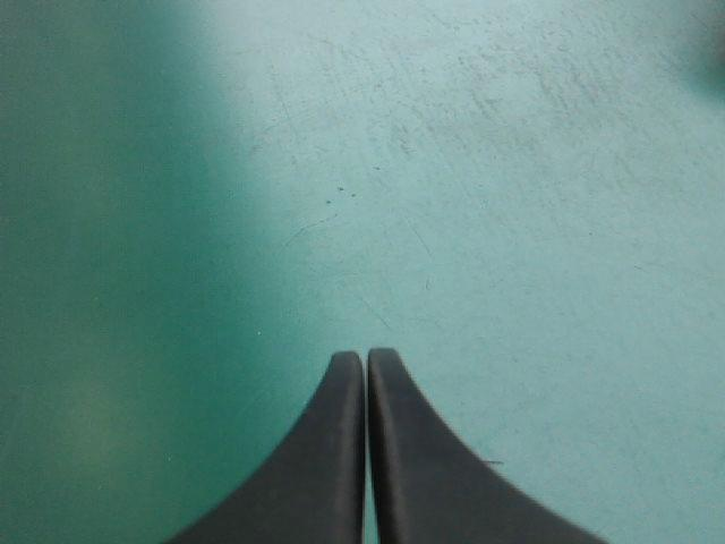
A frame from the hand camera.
Q: Is the point at (80, 448) nearer than 0.1 m to the camera or not? Yes or no?
A: No.
Q: Which one is deeper in the image, the point at (171, 74) or the point at (356, 146)?
A: point at (171, 74)
Q: Depth-wise, the point at (35, 42) or the point at (522, 331): which comes first?
A: point at (522, 331)
Q: camera to the point at (566, 249) distance pls
Answer in metres. A rough figure will do. Digits only.
A: 0.31
Q: Distance from camera to the point at (460, 333): does it exceed 0.48 m? Yes or no?
A: No.
